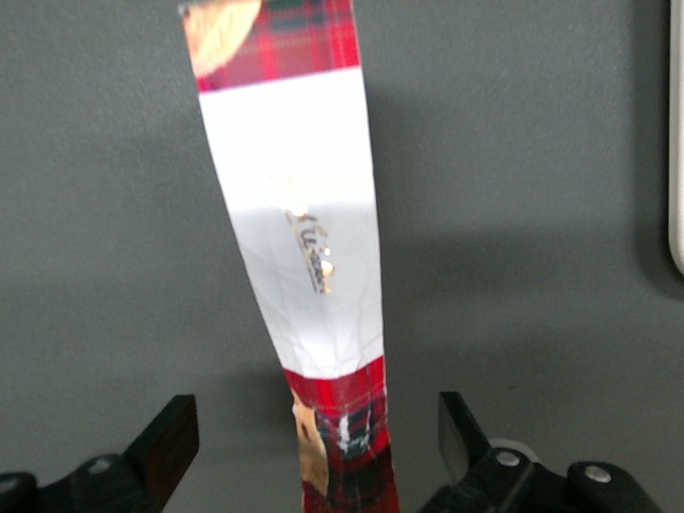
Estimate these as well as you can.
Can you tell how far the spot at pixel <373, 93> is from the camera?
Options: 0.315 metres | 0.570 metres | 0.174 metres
0.174 metres

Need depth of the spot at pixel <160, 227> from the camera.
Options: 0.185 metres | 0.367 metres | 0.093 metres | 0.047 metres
0.185 metres

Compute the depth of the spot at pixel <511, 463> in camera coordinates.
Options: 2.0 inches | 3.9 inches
3.9 inches

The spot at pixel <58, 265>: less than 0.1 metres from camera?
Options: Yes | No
No

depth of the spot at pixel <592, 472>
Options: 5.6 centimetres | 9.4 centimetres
9.4 centimetres

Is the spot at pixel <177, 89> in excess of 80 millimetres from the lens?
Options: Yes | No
Yes

